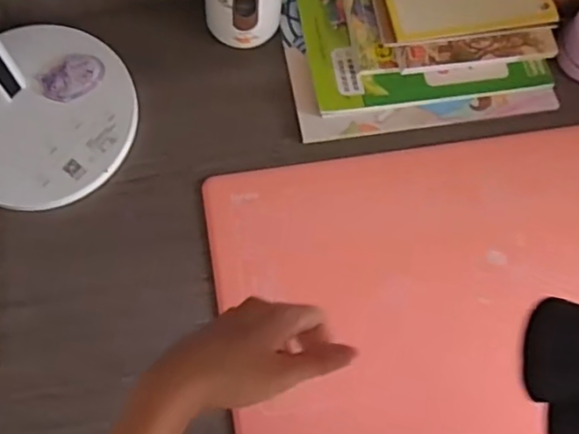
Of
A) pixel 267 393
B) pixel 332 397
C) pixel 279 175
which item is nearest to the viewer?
pixel 267 393

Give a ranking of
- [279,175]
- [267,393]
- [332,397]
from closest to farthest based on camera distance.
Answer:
[267,393]
[332,397]
[279,175]

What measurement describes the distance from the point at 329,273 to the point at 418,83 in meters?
0.229

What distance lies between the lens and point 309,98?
2.149ft

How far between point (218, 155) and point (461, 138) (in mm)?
263

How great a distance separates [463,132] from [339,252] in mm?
192

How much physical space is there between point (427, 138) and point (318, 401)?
11.72 inches

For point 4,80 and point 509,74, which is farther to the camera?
point 509,74

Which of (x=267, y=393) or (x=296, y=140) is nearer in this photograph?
(x=267, y=393)

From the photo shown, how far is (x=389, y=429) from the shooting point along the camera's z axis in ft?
1.871

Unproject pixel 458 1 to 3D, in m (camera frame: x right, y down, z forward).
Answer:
(0.185, -0.241, 0.678)

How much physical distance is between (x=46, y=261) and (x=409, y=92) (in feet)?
1.382

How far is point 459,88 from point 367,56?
10.6 cm

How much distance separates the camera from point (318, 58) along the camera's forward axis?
2.176ft

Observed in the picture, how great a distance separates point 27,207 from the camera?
586 mm

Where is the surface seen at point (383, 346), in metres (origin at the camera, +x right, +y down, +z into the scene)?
(0.087, 0.123, 0.595)

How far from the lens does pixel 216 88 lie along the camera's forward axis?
0.653m

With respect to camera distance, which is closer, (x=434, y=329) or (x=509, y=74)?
(x=434, y=329)

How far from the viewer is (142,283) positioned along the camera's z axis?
1.950 feet

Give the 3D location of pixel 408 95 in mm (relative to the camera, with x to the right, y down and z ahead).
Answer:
(126, -133, 660)

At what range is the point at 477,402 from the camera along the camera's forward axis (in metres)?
0.574

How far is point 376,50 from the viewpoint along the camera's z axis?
0.651 meters

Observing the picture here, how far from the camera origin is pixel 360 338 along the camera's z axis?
59.6 centimetres
